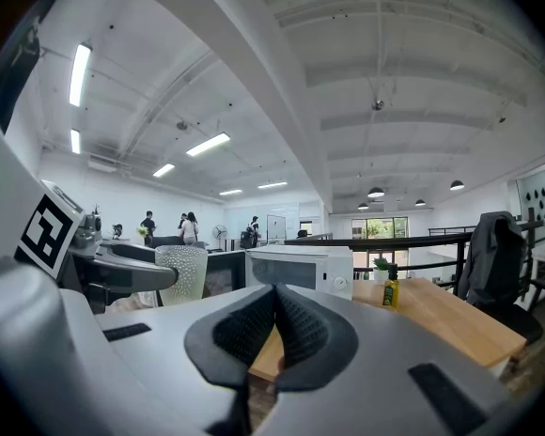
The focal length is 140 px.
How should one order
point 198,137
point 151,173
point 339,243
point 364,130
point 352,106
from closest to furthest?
point 339,243 → point 352,106 → point 364,130 → point 198,137 → point 151,173

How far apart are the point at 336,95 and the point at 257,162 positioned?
348.5 centimetres

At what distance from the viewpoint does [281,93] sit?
98.4 centimetres

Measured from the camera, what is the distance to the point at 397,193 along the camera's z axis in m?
5.522

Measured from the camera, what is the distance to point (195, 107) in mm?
2483

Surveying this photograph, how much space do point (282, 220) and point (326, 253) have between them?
18.915 ft

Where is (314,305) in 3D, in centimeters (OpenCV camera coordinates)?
(2.4, 5.1, 7.3)

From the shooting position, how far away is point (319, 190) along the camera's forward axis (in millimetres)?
3809

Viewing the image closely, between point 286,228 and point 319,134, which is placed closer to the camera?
point 319,134

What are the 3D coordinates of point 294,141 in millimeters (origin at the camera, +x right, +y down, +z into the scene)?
(276, -964, 1640)

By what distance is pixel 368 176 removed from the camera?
4.968 meters

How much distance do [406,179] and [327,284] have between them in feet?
23.717

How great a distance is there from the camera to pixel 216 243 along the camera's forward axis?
6787 millimetres

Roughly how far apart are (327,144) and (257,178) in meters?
3.320

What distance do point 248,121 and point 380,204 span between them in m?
6.836

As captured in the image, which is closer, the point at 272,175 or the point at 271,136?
the point at 271,136

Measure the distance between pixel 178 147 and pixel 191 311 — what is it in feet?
17.657

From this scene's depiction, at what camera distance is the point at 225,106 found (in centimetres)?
258.6

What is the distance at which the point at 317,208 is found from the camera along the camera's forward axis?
6066 mm

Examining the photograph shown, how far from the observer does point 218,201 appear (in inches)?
272.94

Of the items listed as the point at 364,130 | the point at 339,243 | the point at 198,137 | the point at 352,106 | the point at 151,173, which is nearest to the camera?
the point at 339,243

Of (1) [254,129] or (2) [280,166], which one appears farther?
(2) [280,166]

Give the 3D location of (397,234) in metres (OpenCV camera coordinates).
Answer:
(5.890, 0.815, 5.363)
